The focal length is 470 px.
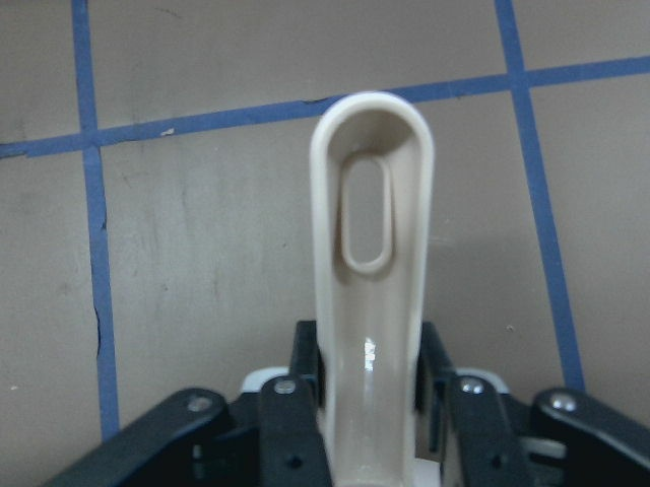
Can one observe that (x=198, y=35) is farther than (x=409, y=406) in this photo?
Yes

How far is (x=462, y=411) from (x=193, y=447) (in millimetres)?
55

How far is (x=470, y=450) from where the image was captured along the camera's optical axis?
8.3 centimetres

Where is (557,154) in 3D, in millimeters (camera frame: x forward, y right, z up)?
(251, 122, 47)

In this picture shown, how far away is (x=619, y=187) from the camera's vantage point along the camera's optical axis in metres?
0.247

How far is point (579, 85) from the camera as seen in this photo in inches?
10.10

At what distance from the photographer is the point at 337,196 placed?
15.0 centimetres

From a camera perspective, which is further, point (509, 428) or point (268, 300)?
point (268, 300)

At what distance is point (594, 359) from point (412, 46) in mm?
192

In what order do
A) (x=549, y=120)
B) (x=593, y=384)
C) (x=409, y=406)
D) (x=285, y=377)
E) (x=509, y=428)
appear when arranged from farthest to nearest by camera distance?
1. (x=549, y=120)
2. (x=593, y=384)
3. (x=409, y=406)
4. (x=285, y=377)
5. (x=509, y=428)

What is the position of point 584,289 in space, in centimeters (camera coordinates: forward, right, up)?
(24.0, 13.0, -2.4)

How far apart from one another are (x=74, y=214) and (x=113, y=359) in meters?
0.083

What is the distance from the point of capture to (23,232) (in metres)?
0.262

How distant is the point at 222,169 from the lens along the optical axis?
0.260 metres

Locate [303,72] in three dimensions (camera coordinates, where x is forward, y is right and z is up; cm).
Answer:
(26.6, -1.5, 9.6)

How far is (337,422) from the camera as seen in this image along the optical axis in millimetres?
162

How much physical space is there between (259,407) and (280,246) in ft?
0.514

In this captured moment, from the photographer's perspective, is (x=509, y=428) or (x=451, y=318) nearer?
(x=509, y=428)

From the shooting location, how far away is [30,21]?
28.1cm

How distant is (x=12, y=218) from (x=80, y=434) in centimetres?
12.5

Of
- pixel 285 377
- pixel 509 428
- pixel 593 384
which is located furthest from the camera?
pixel 593 384

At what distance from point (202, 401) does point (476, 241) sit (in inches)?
7.18

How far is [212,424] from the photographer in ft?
0.319
